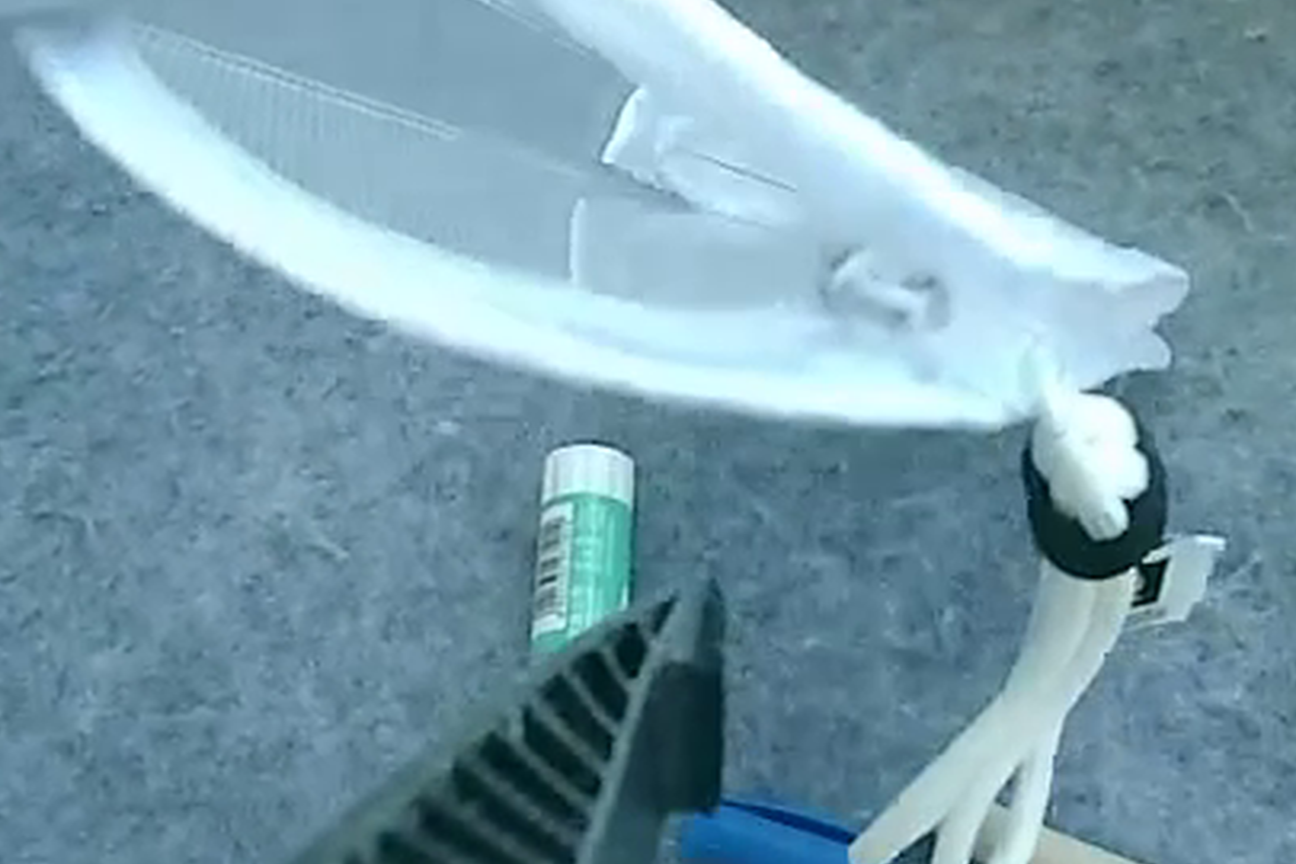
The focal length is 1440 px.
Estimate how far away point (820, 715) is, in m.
0.28
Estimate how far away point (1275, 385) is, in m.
0.30
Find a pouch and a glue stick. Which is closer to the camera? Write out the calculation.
Pouch: pixel (513, 190), depth ≈ 15.4 cm
Glue stick: pixel (577, 542), depth ≈ 29.7 cm
Depths: 15.4 < 29.7
Closer to the camera: pouch
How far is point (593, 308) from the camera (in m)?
0.15
